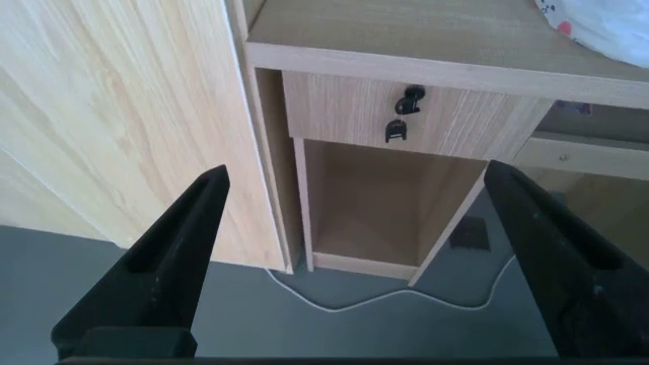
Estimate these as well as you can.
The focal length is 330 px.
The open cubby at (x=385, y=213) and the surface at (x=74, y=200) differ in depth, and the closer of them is the surface at (x=74, y=200).
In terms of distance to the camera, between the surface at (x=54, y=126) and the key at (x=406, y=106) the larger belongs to the surface at (x=54, y=126).
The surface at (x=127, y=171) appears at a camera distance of 58cm.
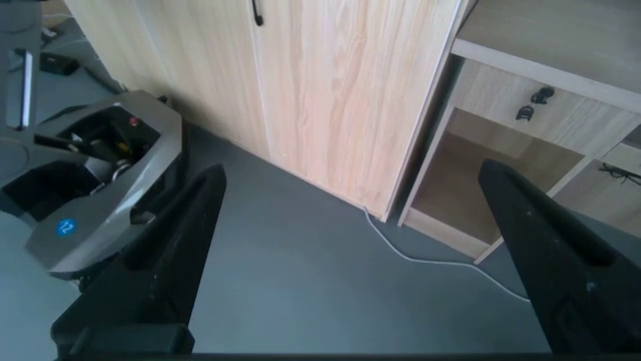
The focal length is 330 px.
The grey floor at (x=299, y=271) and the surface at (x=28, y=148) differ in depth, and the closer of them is the surface at (x=28, y=148).
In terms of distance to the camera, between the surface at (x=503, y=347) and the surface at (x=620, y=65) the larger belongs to the surface at (x=503, y=347).
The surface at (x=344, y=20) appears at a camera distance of 67cm.
